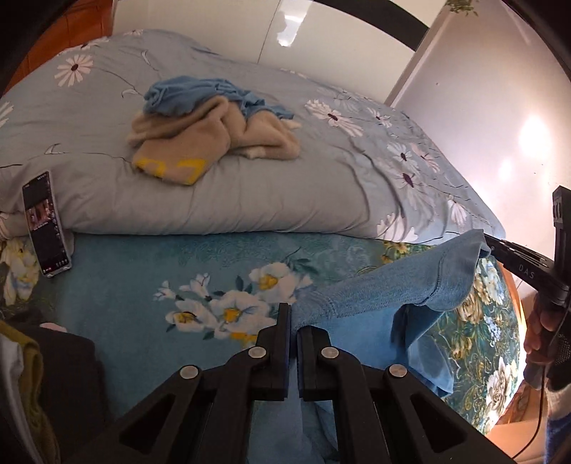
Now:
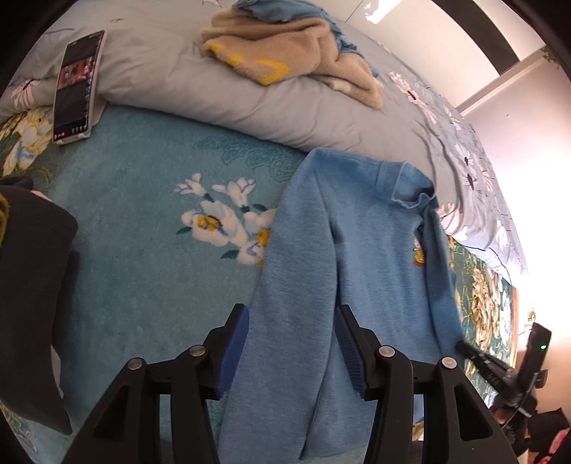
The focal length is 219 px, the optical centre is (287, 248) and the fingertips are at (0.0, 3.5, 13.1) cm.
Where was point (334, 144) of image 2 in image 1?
[261, 217]
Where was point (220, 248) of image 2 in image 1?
[200, 333]
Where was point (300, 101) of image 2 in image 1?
[223, 189]
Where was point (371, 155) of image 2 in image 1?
[295, 213]
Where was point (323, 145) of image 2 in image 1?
[253, 222]
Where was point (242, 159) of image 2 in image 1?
[194, 258]
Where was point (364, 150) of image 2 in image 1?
[288, 212]
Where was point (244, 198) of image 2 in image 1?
[205, 290]
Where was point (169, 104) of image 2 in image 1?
[123, 228]
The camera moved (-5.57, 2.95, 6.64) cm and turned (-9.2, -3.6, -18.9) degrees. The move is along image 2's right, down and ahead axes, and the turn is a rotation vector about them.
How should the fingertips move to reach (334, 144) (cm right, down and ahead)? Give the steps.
In image 1: (261, 217)
Lens distortion: too large to triangulate
Depth by eye: about 26.4 cm
Right of the camera: about 6.3 cm
Down from the camera: about -13.8 cm
Offset = (right, down, depth) - fingertips = (6.3, -13.8, 26.4) - (0.0, 3.5, 13.1) = (6.3, -17.3, 13.3) cm
Would the fingertips close on that exact spot? no
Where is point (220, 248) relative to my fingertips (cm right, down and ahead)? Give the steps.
In image 1: (200, 333)
Lens distortion: too large to triangulate
Depth by eye: about 21.0 cm
Right of the camera: about -6.6 cm
Down from the camera: about 0.1 cm
Offset = (right, down, depth) - fingertips = (-6.6, 0.1, 21.0) - (0.0, 3.5, 13.1) = (-6.6, -3.4, 7.9) cm
Would the fingertips close on that exact spot? no
